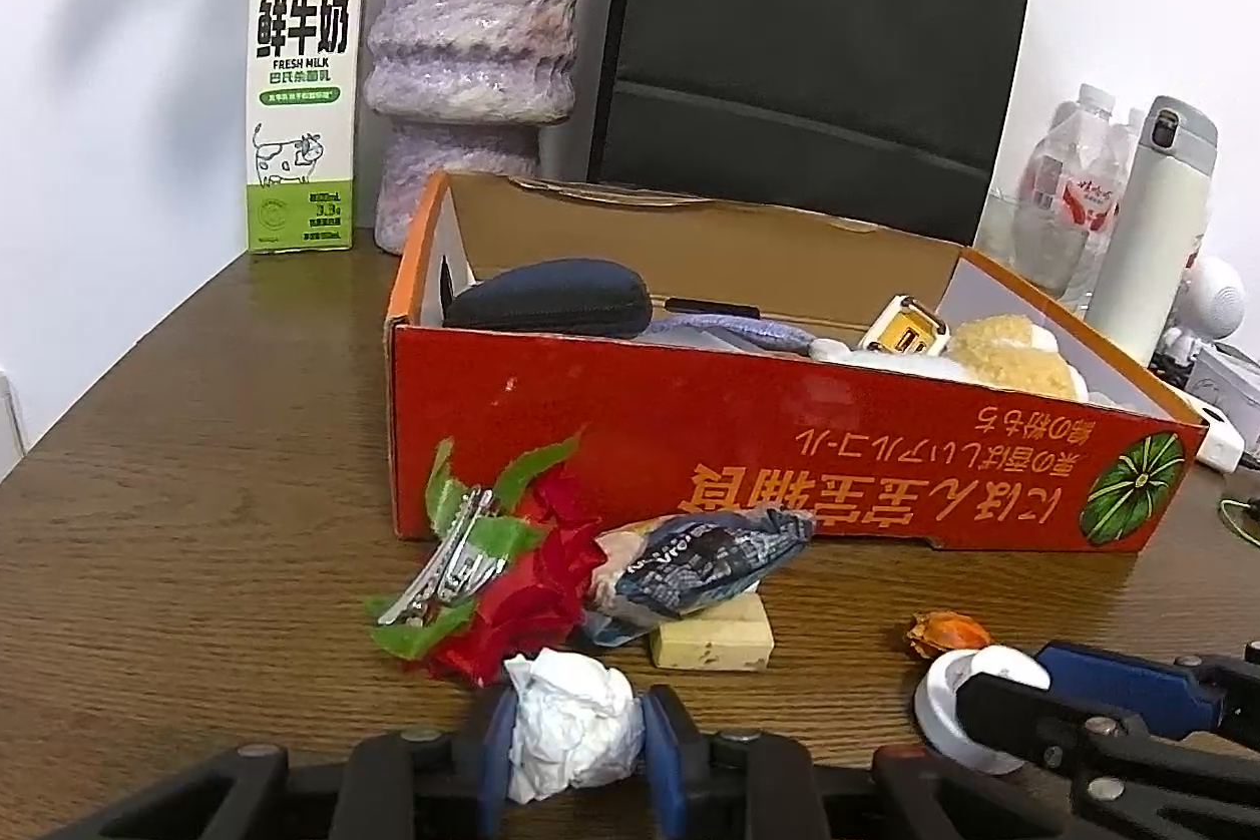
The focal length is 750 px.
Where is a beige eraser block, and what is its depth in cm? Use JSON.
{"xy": [712, 644], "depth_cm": 19.3}
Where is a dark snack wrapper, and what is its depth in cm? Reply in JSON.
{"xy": [700, 558], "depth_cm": 18.3}
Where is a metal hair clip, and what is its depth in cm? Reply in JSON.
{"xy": [444, 568], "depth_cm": 17.7}
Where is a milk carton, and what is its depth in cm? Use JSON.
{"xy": [304, 82], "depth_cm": 38.8}
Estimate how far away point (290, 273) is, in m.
0.42
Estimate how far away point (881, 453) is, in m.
0.22
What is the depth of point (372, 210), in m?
0.50
